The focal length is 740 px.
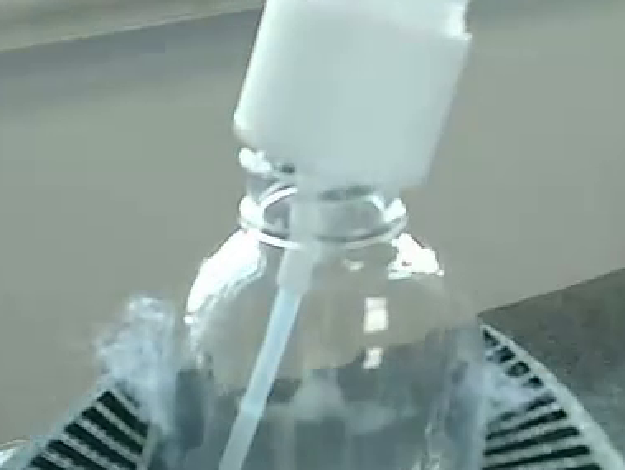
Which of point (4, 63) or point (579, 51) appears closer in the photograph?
point (4, 63)

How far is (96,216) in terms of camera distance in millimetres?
451

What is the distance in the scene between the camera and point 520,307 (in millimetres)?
584

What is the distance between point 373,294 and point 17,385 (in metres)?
0.424

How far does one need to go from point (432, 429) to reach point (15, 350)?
411 millimetres

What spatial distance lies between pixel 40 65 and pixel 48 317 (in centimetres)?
15.6

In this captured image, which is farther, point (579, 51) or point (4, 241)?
point (579, 51)

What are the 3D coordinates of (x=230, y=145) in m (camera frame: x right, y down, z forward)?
(-0.053, -0.057, 0.472)

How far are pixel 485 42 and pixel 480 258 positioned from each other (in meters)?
0.153

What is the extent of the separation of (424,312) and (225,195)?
386 mm

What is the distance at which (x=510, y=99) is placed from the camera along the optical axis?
1.723 ft

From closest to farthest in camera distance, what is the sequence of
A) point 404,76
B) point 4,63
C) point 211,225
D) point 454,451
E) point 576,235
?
point 404,76
point 454,451
point 4,63
point 211,225
point 576,235

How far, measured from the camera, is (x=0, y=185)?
42.6 centimetres

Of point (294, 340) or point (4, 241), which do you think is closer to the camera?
point (294, 340)

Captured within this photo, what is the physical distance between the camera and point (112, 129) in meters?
0.440

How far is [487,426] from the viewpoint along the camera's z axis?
102 mm

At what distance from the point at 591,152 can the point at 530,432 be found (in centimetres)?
50.2

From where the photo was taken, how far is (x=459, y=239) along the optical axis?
546mm

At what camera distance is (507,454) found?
99 mm

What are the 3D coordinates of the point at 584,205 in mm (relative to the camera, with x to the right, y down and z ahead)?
(201, -22, 577)

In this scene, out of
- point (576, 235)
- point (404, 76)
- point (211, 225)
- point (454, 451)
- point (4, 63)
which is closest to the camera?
point (404, 76)

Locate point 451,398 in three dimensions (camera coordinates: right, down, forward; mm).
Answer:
(19, 22, 103)

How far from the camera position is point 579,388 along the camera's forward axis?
487 mm
